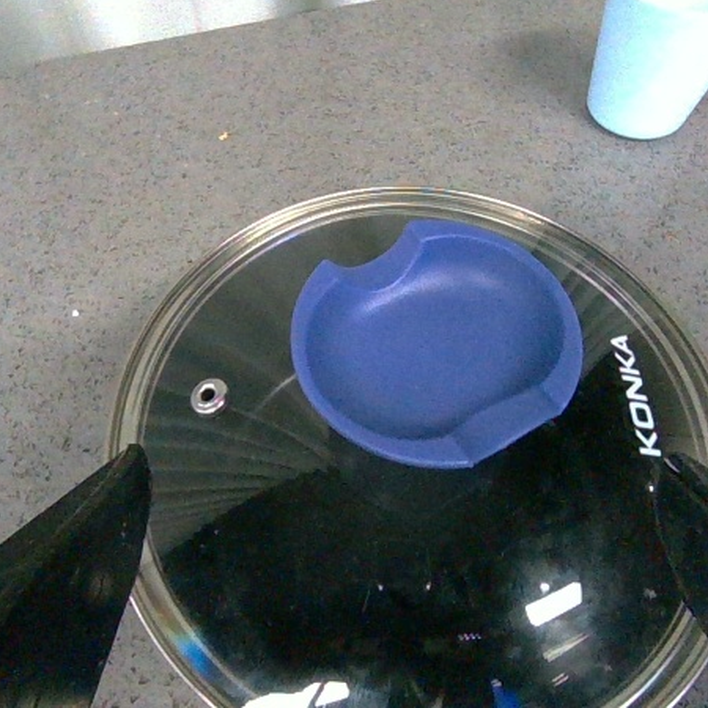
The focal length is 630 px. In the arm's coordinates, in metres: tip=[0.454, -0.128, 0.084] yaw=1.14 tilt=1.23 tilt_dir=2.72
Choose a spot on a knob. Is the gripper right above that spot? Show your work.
Knob: at (435, 339)
Going straight down, the gripper lands at: (376, 603)
Error right in the image ≈ 0.012 m
Error up in the image ≈ 0.039 m
Image right, in the arm's axes = (cos(yaw), sin(yaw)) = (cos(1.14), sin(1.14)) = (0.418, 0.909)
Image up, in the arm's axes = (-sin(yaw), cos(yaw)) = (-0.909, 0.418)
Move = error right × image right + error up × image up = 0.012 × (0.418, 0.909) + 0.039 × (-0.909, 0.418) = (-0.030, 0.027) m
Target = tip + move = (0.454, -0.128) + (-0.030, 0.027) = (0.424, -0.101) m
Distance to move = √((-0.030)² + 0.027²) = 0.040 m
Lined up (within 0.02 m)? 0.040 ≥ 0.02, so no
